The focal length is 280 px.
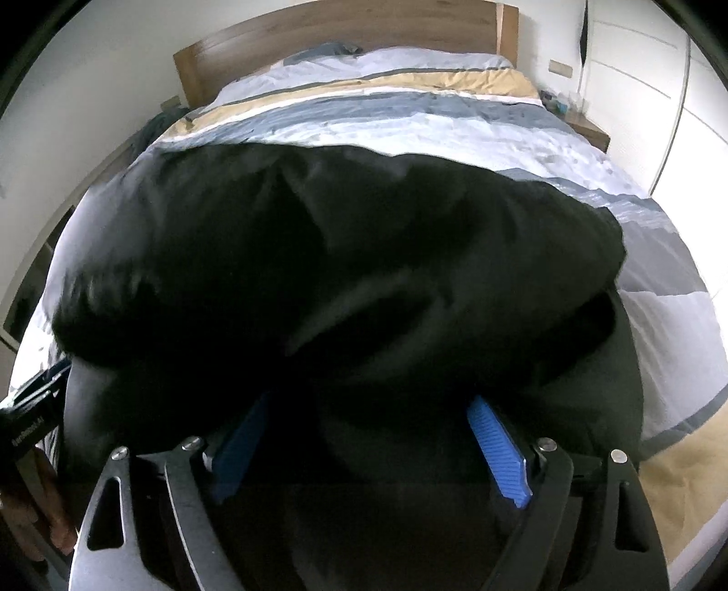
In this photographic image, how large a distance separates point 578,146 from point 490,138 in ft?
0.985

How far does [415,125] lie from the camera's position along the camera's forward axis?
0.541 metres

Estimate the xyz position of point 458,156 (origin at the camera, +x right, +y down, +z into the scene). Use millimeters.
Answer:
(157, -280, 437)

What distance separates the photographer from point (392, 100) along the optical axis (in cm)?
69.0

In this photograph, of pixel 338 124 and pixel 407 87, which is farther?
pixel 407 87

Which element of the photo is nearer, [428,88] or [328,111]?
[328,111]

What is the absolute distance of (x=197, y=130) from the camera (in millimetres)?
859

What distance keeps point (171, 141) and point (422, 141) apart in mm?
1102

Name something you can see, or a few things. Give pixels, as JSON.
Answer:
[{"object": "nightstand", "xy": [587, 127]}]

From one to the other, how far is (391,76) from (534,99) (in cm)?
59.4

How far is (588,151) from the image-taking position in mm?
489

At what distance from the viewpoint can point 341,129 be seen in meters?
0.558

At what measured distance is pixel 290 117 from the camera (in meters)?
0.682

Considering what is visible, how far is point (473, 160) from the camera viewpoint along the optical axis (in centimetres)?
42.8

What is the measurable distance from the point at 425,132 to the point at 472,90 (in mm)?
637

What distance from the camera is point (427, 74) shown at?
816 mm

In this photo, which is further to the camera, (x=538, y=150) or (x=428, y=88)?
(x=428, y=88)

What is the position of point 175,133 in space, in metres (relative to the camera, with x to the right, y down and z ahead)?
(-0.891, -0.800, 0.839)
